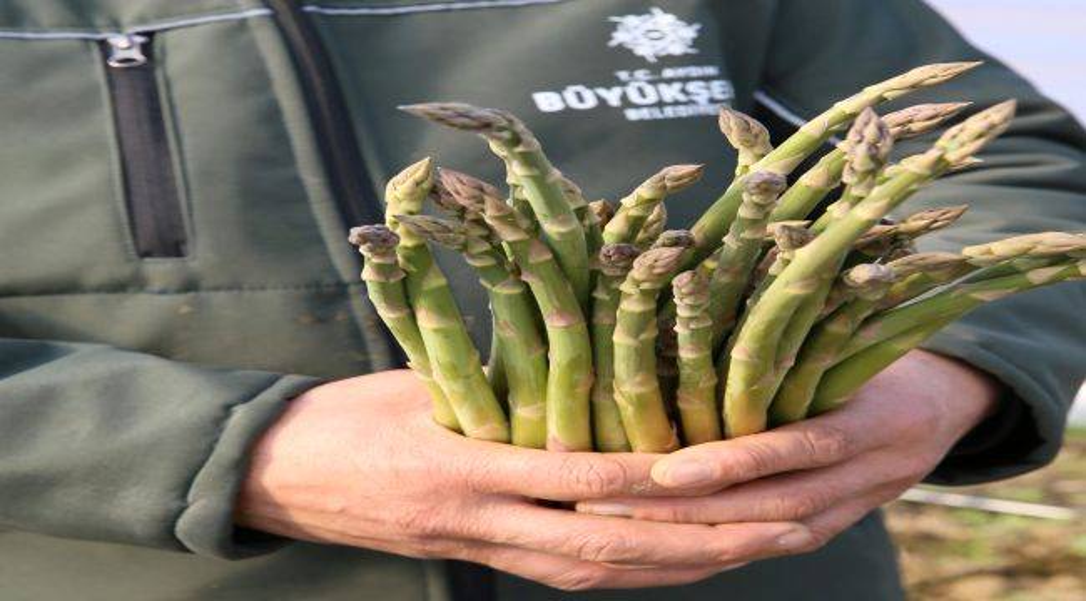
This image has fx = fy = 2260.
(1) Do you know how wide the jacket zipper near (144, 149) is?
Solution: 21 millimetres
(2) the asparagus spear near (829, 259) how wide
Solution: 14 millimetres
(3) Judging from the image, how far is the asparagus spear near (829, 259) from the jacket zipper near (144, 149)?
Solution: 337 millimetres
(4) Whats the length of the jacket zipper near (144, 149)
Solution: 103 millimetres
